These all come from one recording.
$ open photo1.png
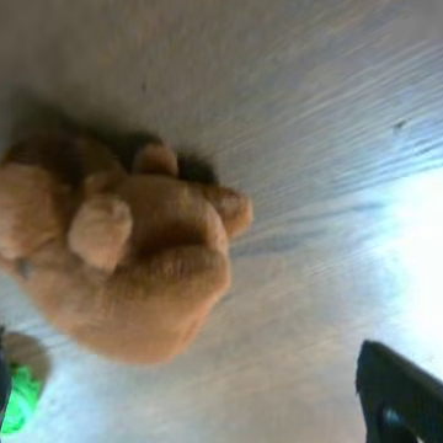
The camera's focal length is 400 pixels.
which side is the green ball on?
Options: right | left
left
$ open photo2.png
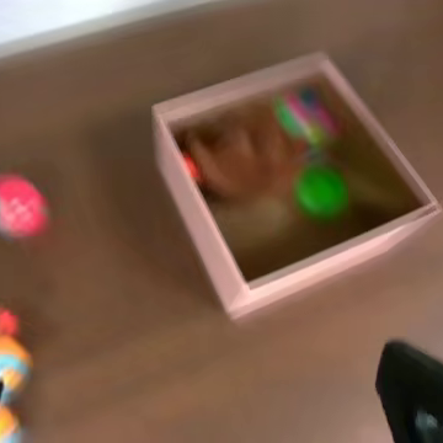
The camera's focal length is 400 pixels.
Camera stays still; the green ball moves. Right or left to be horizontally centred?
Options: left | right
left
